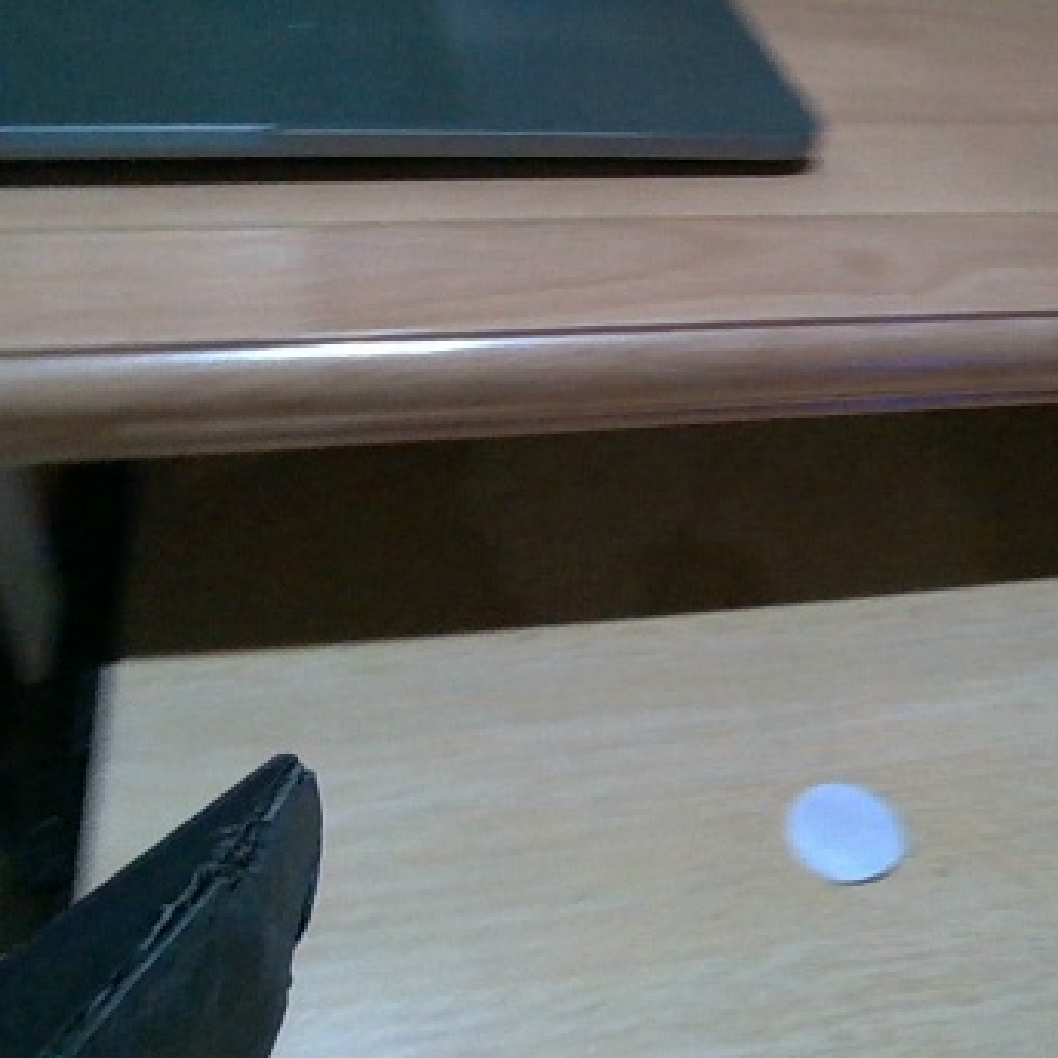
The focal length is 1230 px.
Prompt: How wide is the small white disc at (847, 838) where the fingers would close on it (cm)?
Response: 2.6 centimetres

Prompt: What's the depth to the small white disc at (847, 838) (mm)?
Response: 265 millimetres

